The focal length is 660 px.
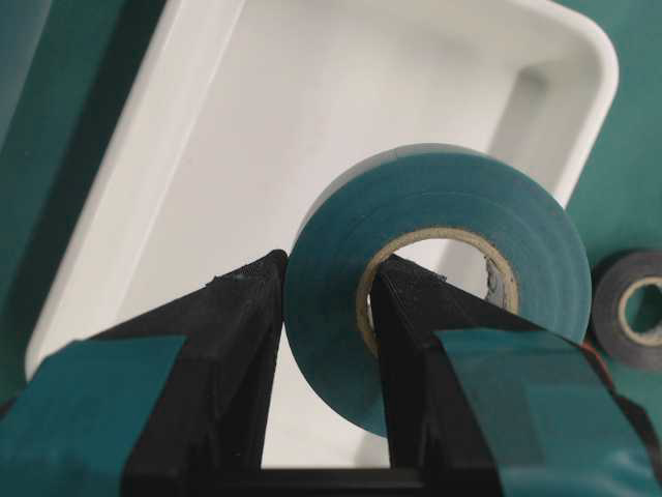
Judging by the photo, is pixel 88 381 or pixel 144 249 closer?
pixel 88 381

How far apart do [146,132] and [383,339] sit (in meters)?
0.240

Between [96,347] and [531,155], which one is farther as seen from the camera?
[531,155]

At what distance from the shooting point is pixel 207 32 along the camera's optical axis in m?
0.355

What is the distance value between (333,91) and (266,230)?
8.8 centimetres

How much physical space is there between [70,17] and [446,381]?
1.166 ft

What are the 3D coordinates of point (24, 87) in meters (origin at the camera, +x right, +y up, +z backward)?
(-0.170, 0.088, -0.373)

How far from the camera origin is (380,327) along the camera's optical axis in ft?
0.475

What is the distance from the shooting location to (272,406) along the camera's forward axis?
383 millimetres

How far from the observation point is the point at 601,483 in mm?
71

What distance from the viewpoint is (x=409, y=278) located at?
0.134m

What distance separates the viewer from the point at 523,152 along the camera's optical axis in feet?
1.233

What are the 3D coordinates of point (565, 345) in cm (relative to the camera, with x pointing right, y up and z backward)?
(3.7, -1.6, -9.9)

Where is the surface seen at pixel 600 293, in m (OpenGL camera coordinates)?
(0.154, -0.028, -0.365)

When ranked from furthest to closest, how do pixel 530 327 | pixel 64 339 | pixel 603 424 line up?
pixel 64 339
pixel 530 327
pixel 603 424

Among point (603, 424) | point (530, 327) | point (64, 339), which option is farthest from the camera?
point (64, 339)

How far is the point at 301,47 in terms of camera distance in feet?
1.231

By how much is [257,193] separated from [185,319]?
272mm

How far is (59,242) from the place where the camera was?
0.378 m

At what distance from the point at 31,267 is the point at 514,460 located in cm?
35.9

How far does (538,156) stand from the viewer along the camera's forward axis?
36.4cm

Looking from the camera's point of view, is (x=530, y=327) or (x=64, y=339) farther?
(x=64, y=339)

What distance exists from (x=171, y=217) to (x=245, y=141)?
61mm
